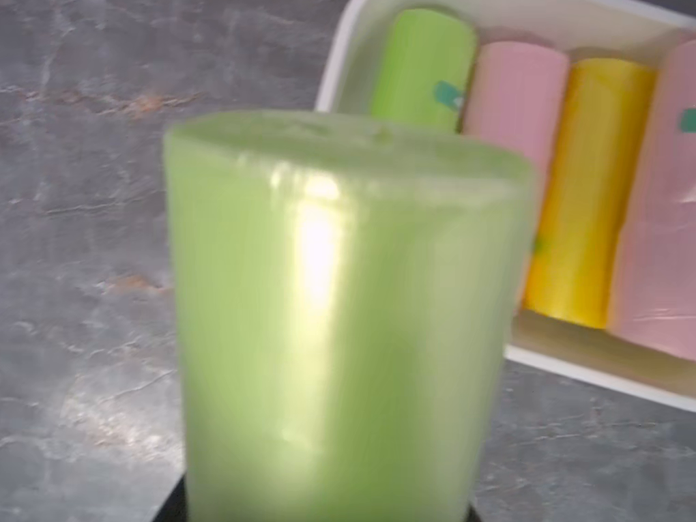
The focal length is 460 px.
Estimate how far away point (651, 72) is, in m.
0.23
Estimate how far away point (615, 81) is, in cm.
23.4
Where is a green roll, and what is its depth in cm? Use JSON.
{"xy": [430, 48], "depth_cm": 23.0}
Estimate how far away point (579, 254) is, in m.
0.23
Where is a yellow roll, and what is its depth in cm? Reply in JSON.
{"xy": [608, 94], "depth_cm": 23.4}
